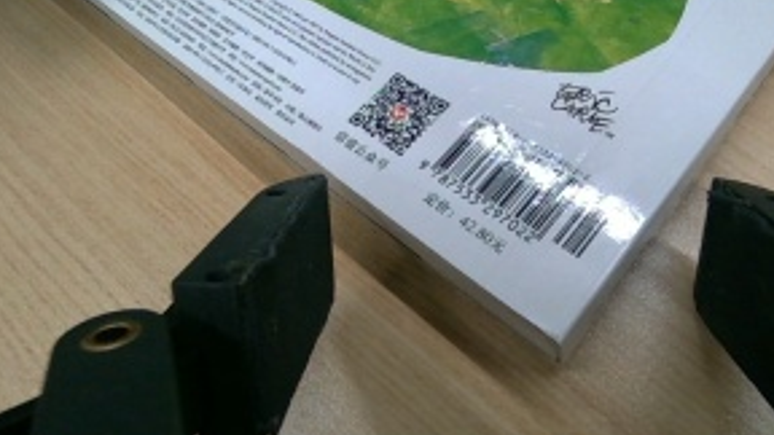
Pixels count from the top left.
how wide is the barcode near <517, 175>, more than 3cm? Answer yes or no.
No.
What is the real-world size of the barcode near <517, 175> at its longest?
About 2.7cm.
At what distance from the camera does the book near <493, 41> appear?
About 10.5cm.
